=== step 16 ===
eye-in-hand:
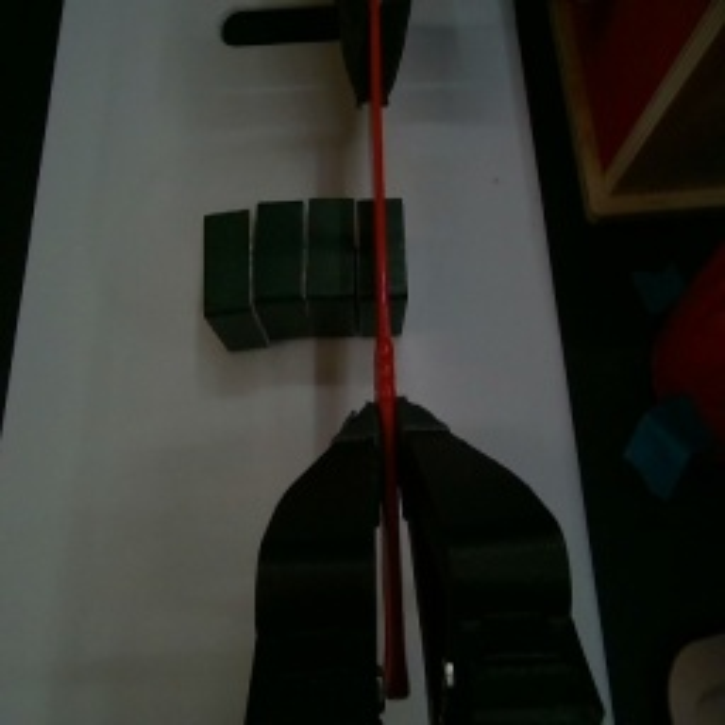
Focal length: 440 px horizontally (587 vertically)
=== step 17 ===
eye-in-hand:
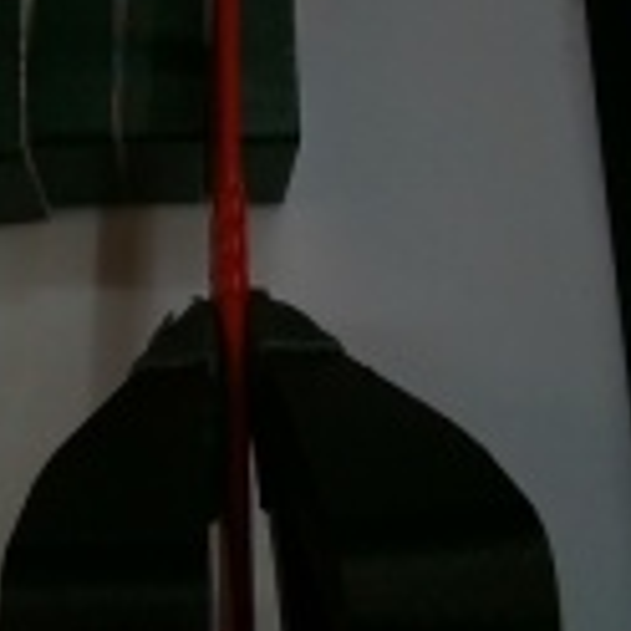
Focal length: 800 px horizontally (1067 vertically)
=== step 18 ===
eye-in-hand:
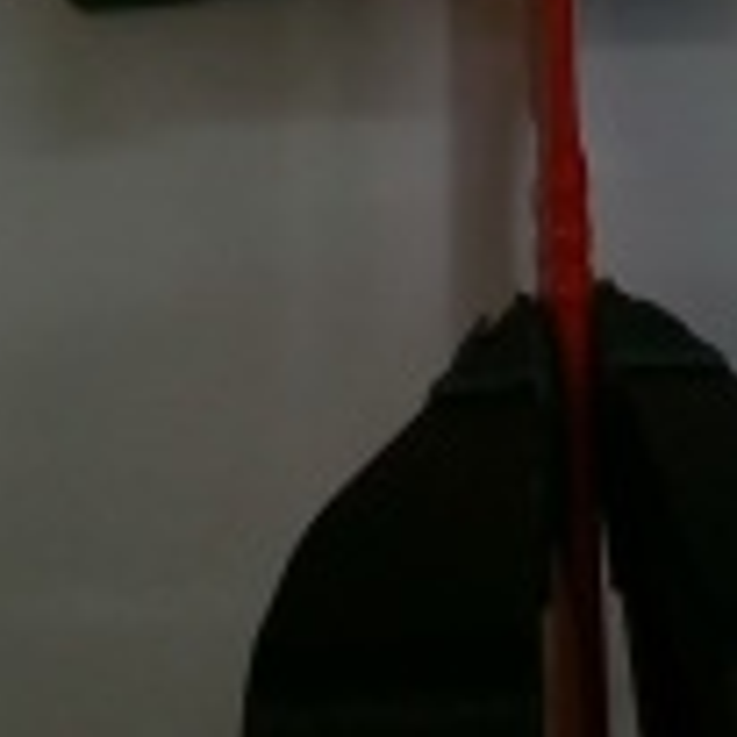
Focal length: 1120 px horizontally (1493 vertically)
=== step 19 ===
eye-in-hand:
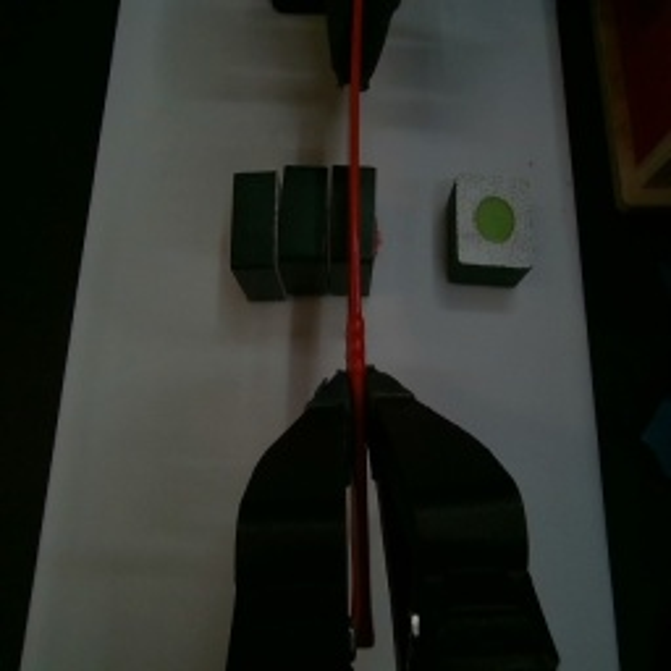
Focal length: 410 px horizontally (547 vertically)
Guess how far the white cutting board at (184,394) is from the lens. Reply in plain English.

About 0.213 m.

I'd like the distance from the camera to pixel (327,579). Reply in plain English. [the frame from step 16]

It's about 0.071 m away.

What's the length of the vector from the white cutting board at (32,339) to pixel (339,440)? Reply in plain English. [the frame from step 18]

approx 0.051 m

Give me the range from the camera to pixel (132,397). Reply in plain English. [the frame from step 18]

It's about 0.184 m away.

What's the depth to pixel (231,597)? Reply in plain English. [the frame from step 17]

Somewhere near 0.110 m.

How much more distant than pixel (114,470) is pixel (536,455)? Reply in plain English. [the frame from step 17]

Pixel (536,455) sits 0.143 m further back.

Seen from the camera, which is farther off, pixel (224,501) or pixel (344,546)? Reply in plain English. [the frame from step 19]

Looks like pixel (224,501).

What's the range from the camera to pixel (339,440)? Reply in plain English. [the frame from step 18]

I'd say 0.177 m.

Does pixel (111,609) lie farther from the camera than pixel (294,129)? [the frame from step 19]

nope

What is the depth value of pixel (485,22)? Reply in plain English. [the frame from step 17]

Around 0.248 m.

